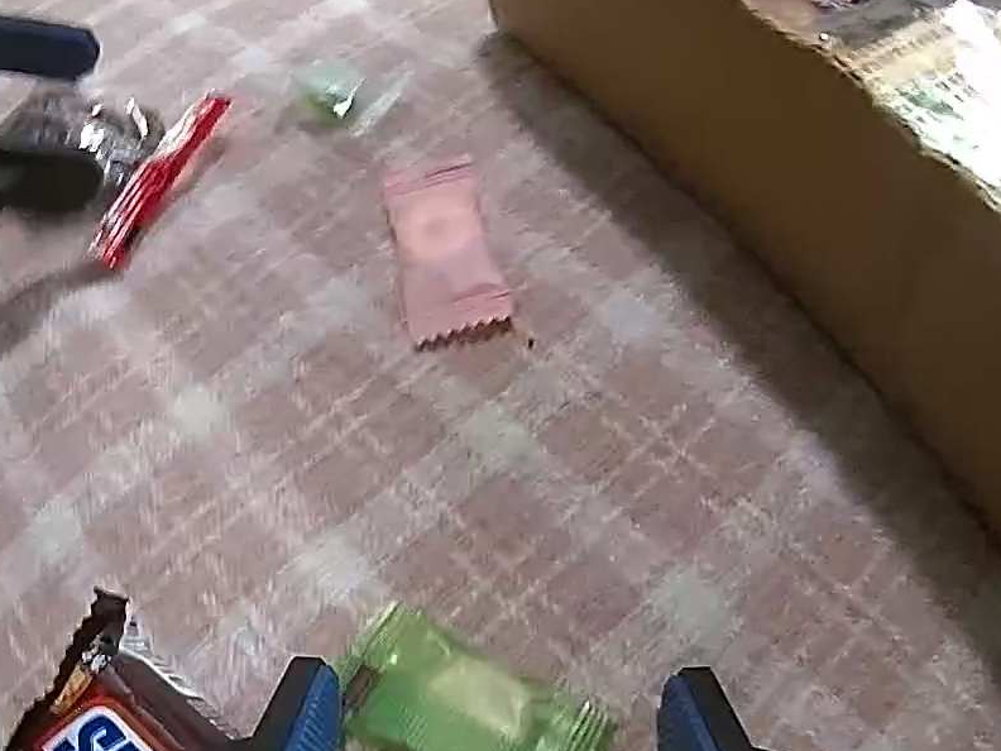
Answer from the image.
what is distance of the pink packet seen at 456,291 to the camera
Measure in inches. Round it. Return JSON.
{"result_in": 6}
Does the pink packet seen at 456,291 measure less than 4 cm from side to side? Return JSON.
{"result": true}
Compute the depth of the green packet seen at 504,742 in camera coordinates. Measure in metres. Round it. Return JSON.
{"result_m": 0.12}
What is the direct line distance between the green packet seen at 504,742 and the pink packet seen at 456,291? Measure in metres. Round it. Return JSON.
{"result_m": 0.09}
